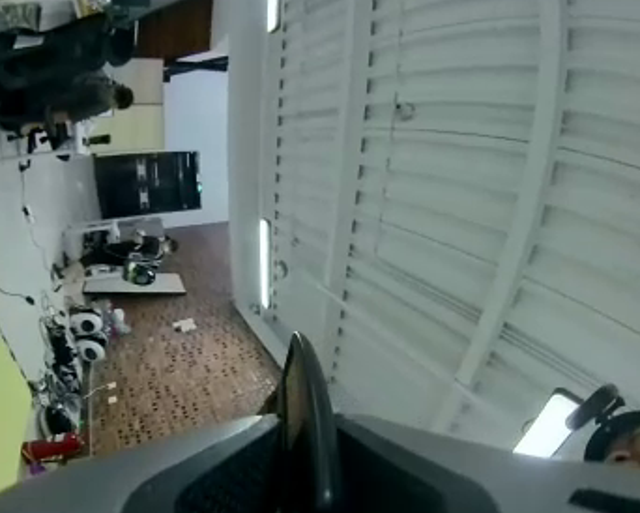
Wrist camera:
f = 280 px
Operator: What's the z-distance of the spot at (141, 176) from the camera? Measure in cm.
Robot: 697.0
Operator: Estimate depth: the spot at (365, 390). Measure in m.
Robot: 2.868
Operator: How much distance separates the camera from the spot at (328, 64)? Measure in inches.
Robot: 103.0
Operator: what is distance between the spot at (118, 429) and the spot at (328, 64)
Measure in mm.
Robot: 4382
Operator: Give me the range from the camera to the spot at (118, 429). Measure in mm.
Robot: 2271
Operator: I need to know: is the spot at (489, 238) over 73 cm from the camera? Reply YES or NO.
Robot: YES
